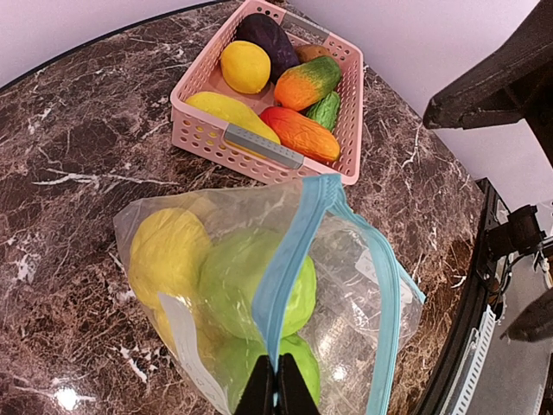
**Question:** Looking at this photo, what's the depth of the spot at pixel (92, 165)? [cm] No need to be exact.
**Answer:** Maybe 29 cm.

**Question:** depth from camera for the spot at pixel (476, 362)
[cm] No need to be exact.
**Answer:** The camera is 37 cm from the spot at pixel (476, 362).

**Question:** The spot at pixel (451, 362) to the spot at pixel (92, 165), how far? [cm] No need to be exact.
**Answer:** approx 56 cm

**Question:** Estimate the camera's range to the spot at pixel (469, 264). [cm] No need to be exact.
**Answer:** Close to 46 cm.

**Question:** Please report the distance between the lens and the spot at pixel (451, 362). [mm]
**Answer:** About 356 mm.

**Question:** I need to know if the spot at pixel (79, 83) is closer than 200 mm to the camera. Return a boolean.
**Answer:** False

